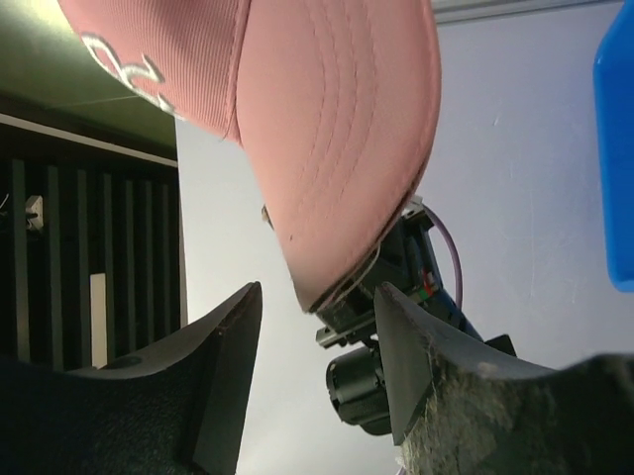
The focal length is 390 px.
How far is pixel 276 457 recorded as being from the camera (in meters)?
0.83

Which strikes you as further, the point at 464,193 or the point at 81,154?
the point at 81,154

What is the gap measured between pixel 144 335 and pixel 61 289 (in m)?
0.64

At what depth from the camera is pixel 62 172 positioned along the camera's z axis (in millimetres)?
1856

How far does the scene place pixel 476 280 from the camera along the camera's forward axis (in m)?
0.70

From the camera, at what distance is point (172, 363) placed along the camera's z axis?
0.245 ft

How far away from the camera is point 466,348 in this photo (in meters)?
0.08

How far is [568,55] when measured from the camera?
25.40 inches

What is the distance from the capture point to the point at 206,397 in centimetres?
7.9

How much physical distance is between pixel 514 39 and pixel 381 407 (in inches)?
26.62

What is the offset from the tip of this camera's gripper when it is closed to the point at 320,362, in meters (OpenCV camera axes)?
(0.001, 0.230, 0.648)

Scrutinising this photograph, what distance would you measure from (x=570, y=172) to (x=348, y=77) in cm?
70.0

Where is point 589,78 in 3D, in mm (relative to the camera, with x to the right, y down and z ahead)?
(448, -272, 637)

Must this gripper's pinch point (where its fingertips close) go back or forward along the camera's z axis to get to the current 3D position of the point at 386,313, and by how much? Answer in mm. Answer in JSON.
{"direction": "back", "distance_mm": 26}

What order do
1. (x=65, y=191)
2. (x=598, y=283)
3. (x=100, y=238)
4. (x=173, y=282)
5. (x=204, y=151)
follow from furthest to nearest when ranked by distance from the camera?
(x=173, y=282) → (x=100, y=238) → (x=65, y=191) → (x=204, y=151) → (x=598, y=283)

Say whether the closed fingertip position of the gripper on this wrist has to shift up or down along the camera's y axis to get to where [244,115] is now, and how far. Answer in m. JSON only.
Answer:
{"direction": "up", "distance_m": 0.056}

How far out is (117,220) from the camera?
7.136ft

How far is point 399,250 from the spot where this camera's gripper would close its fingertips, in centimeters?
8.6

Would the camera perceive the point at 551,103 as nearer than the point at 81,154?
Yes

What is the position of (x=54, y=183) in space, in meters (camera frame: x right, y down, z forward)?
(-1.259, -0.278, 1.819)

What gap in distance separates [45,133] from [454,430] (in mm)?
2224

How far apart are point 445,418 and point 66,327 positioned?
2233 mm

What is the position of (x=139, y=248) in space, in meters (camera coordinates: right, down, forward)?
(-1.095, 0.041, 2.332)

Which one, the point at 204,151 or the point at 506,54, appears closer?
the point at 506,54

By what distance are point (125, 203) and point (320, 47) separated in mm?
2425

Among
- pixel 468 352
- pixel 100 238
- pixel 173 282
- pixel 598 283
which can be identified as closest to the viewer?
pixel 468 352

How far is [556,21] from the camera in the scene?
2.128 ft
